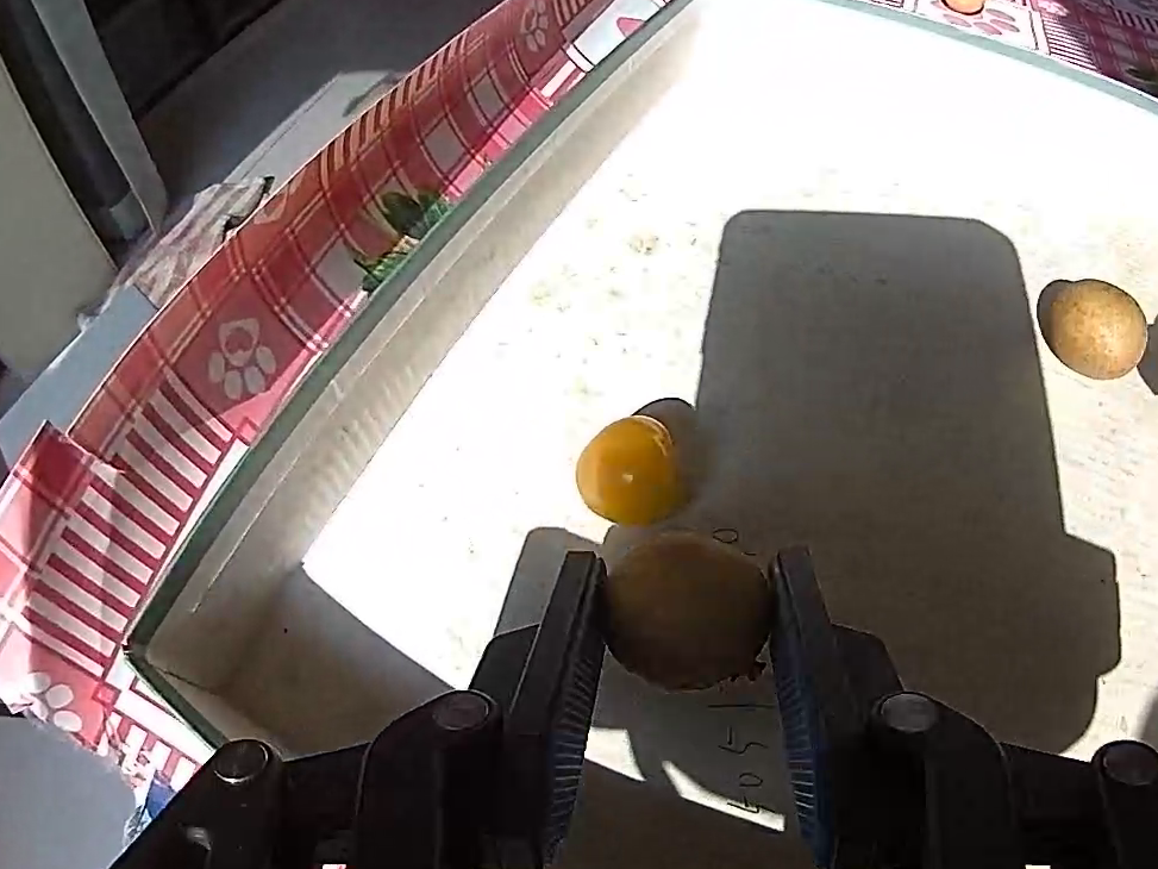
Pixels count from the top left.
<question>If you cropped rows off the bottom of the photo one at a time, which of the dull yellow-brown round fruit at (1093, 325) or the small yellow fruit at (630, 481) would disappear first?</question>
<answer>the small yellow fruit</answer>
<question>Going sideways from the right border of the picture to the small yellow fruit at (630, 481), would the path cross the dull yellow-brown round fruit at (1093, 325)'s horizontal position?</question>
<answer>yes</answer>
<question>In OpenGL-style texture coordinates with v = 0 at the bottom of the image, which has the smaller v, the small yellow fruit at (630, 481) or the dull yellow-brown round fruit at (1093, 325)?</question>
<answer>the small yellow fruit</answer>
